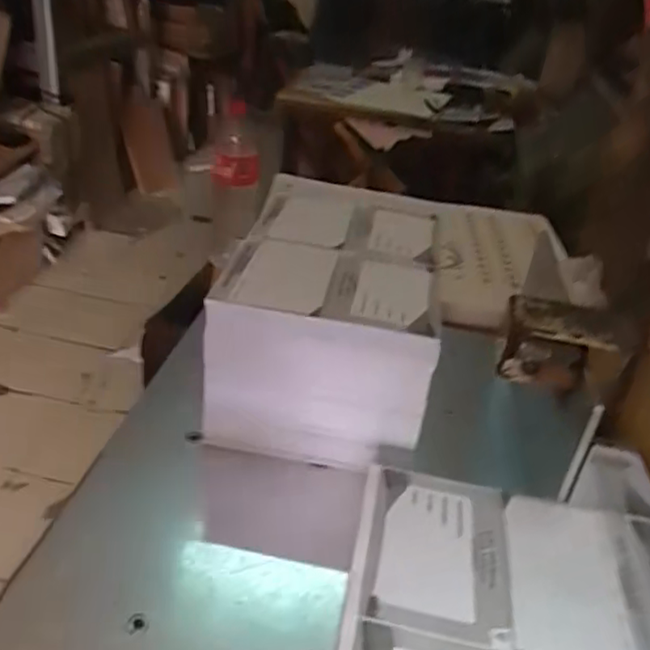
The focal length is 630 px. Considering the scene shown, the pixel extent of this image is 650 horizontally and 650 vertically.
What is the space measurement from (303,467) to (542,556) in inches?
9.71

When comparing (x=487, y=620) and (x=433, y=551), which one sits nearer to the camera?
(x=487, y=620)

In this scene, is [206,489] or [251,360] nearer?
[251,360]

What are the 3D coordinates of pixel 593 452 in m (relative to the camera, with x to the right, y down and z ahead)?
(0.226, 0.107, 0.532)

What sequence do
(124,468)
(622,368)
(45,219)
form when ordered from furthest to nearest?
(45,219), (124,468), (622,368)

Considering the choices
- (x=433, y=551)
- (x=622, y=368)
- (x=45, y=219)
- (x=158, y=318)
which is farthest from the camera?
(x=45, y=219)

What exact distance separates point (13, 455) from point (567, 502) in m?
1.634

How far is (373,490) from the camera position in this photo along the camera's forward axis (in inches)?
21.47

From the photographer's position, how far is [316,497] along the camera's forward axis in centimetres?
66.8

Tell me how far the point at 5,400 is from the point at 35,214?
93.9cm

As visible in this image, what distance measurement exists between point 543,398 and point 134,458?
0.469 meters

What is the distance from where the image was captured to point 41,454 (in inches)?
69.03

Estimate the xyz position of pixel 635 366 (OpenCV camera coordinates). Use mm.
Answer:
(269, 36, 548)

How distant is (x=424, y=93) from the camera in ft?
7.681

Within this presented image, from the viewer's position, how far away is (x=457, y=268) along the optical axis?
1.035m

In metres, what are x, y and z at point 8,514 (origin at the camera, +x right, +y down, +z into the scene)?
(-0.816, 0.489, 1.634)

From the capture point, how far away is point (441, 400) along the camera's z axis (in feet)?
2.558

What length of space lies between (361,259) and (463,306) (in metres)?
0.290

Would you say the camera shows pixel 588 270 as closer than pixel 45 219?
Yes

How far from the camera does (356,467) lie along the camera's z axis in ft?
2.111

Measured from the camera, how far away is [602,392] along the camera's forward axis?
564 mm

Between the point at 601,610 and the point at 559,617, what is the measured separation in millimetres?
37

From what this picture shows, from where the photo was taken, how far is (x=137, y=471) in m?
0.676
